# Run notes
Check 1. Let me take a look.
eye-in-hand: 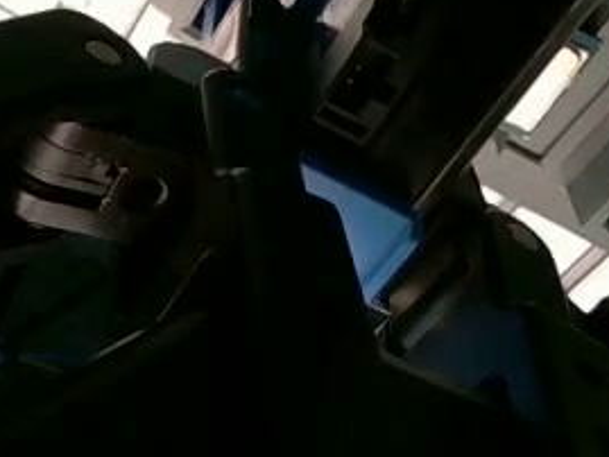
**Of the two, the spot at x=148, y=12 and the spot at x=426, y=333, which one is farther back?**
The spot at x=148, y=12

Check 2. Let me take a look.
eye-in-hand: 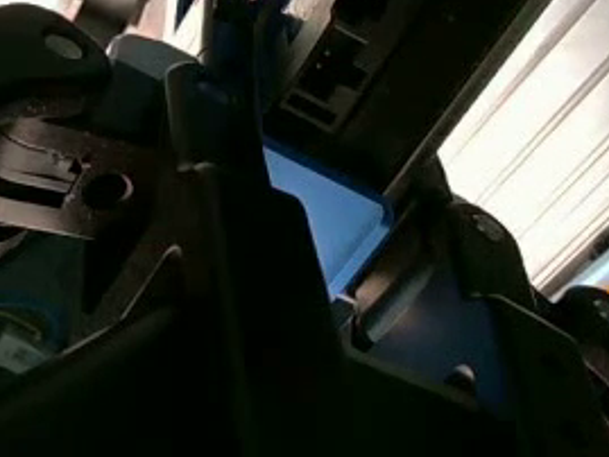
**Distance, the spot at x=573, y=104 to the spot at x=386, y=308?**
Roughly 469 mm

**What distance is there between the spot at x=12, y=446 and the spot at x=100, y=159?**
Roughly 51 mm

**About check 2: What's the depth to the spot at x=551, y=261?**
Roughly 646 mm

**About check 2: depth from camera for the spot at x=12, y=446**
Roughly 67 mm

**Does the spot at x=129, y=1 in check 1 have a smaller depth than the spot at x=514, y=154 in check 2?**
Yes

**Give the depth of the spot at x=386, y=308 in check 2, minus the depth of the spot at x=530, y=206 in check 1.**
-167 mm

